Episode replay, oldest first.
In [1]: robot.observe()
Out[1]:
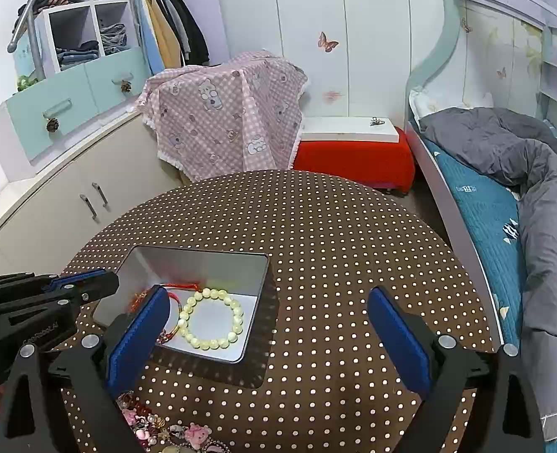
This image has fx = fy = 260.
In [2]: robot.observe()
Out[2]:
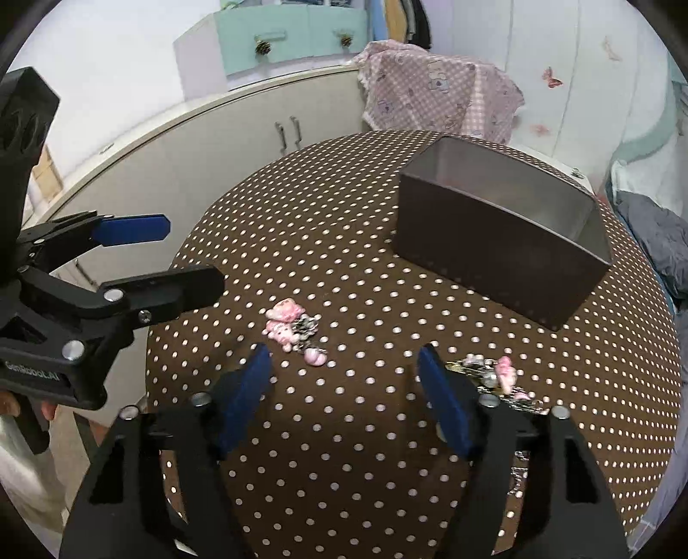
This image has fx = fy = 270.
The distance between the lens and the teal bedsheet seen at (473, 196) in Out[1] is 28.6 inches.
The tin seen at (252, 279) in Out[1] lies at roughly 8.9 inches from the camera.
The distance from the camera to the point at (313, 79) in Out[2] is 26.8 inches.
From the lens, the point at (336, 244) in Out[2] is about 7.9 inches away.
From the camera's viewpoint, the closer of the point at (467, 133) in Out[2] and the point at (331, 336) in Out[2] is the point at (331, 336) in Out[2].
